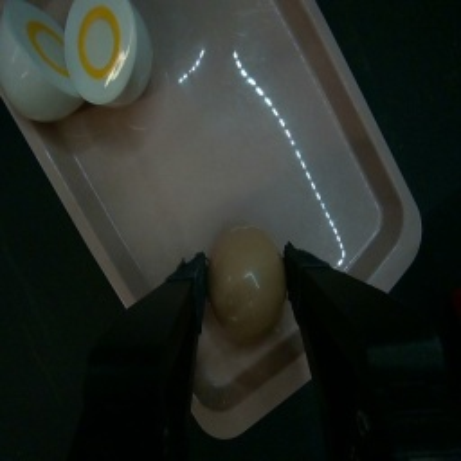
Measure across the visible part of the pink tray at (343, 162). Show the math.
Actual size ≈ 16.1 cm
Opposite edges: (81, 235), (361, 95)
Apparent size = sqrt((361 - 81)^2 + (235 - 95)^2) = 313 px
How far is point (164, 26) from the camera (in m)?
0.158
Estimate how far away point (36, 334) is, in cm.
15.8
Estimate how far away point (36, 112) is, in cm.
13.3
